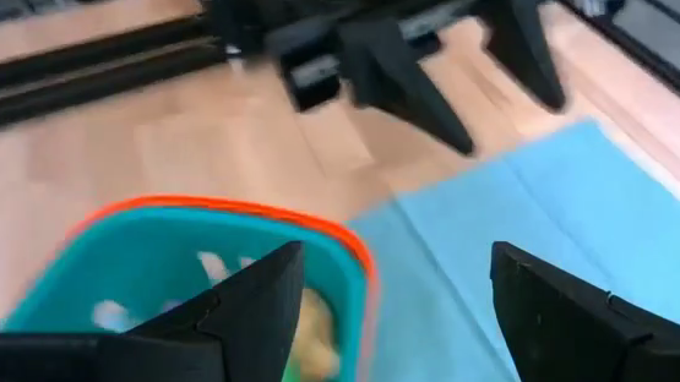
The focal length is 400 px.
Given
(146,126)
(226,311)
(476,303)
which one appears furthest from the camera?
(146,126)

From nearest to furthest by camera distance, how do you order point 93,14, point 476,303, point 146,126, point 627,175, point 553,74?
point 553,74
point 476,303
point 627,175
point 146,126
point 93,14

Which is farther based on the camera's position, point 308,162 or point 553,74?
point 308,162

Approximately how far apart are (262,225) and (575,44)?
1.416 ft

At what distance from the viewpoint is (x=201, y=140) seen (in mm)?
376

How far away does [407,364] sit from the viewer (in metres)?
0.259

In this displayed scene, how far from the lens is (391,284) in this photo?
290mm

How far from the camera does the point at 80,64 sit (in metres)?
0.421

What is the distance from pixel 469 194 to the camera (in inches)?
12.99

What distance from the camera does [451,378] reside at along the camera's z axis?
253 millimetres

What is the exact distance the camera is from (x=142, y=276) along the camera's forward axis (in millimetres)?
247

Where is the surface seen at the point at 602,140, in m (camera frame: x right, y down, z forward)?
(0.248, -0.048, 0.359)

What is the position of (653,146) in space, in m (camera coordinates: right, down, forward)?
(0.299, -0.043, 0.358)

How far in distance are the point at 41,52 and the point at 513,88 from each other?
49.6 centimetres

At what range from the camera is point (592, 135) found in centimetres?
36.2

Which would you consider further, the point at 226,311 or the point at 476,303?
the point at 476,303

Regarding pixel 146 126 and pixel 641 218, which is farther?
pixel 146 126

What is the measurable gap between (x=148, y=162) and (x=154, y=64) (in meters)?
0.120

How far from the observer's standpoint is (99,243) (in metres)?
0.217

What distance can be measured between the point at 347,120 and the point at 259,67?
0.401 feet

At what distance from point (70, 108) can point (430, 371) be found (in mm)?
408

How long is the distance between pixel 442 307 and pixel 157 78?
357 mm

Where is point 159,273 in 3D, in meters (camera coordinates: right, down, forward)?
(-0.112, 0.052, 0.254)
